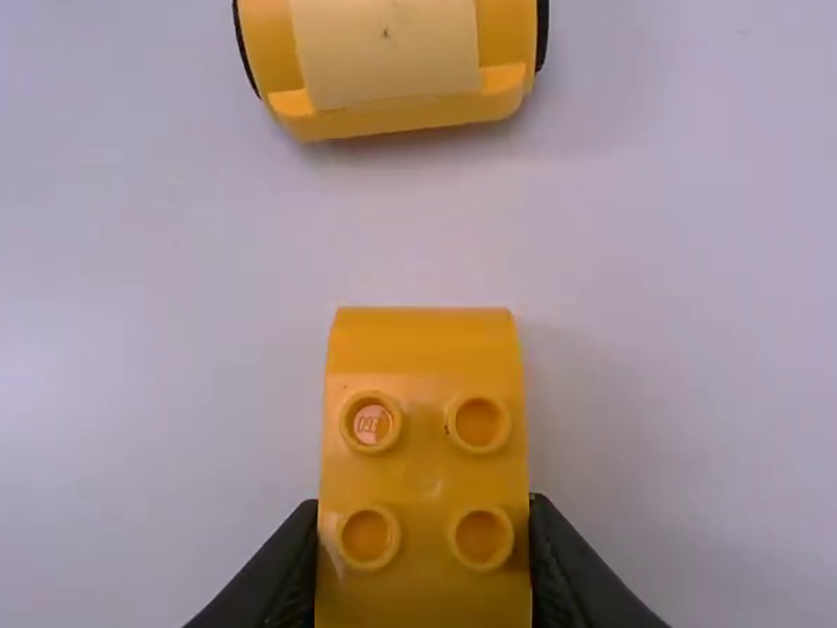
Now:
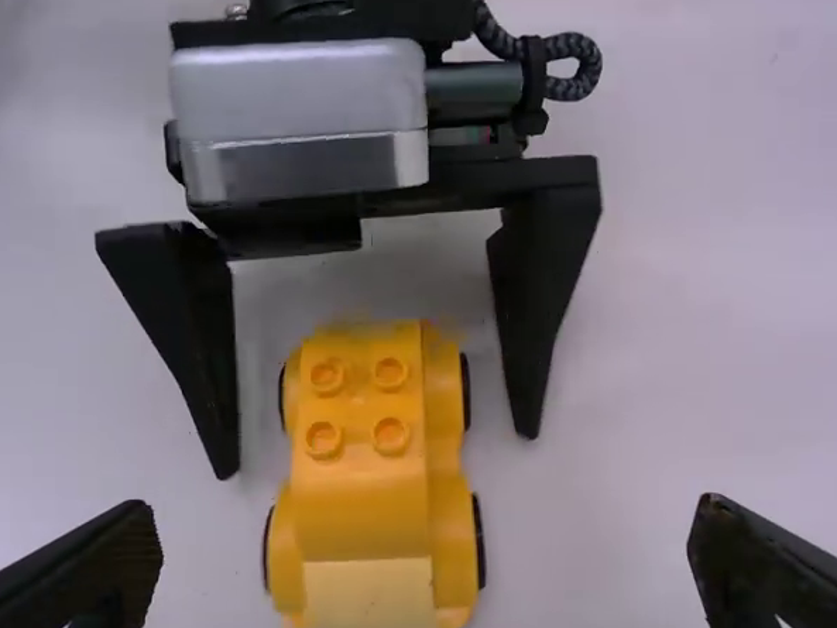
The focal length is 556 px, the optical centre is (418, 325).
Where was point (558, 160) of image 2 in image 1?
moved
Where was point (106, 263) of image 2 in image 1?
moved
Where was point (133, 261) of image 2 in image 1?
moved
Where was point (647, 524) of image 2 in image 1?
[764, 20]
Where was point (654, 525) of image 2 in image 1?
[775, 21]
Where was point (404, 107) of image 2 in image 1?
moved
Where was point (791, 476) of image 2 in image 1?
out of view
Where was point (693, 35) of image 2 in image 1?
out of view
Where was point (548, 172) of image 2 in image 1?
moved
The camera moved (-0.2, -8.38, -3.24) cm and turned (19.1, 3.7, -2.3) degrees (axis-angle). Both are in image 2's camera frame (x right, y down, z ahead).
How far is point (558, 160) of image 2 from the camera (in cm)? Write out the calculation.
Match in image 1: it moved, so can't triangulate
Depth ≈ 15.7 cm
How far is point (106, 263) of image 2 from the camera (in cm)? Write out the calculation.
Match in image 1: it moved, so can't triangulate
Depth ≈ 14.4 cm
